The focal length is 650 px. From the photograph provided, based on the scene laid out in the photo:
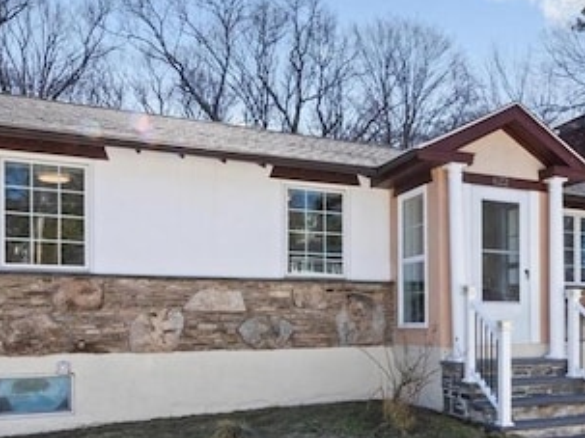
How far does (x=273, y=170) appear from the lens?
9107 mm

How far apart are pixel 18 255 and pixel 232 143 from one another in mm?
3020

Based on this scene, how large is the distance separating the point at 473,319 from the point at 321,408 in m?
2.39

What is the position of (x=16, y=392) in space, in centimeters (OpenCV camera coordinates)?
(-317, 205, 792)

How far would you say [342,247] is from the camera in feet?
30.8

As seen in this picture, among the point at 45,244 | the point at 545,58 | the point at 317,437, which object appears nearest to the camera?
the point at 317,437

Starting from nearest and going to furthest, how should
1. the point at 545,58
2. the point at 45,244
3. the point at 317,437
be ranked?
the point at 317,437, the point at 45,244, the point at 545,58

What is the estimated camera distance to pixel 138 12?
28.2 m

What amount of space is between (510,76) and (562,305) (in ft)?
58.4

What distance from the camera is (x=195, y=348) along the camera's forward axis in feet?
28.0

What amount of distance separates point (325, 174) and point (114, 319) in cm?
341

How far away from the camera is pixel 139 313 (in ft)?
27.4

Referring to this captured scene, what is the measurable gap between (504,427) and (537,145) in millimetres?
3957

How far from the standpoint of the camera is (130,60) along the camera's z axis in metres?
27.7

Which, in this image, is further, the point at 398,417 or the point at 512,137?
the point at 512,137

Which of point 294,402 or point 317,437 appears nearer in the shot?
point 317,437

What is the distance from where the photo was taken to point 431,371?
8.33 metres

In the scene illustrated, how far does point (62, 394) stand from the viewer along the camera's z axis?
8.06m

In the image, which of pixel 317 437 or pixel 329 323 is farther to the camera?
pixel 329 323

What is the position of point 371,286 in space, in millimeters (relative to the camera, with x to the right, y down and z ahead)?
(1180, 999, 9386)

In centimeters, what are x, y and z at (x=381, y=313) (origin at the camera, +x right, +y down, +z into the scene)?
(132, 140, 937)

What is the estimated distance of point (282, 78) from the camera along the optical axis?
1142 inches

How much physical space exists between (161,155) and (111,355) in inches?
102
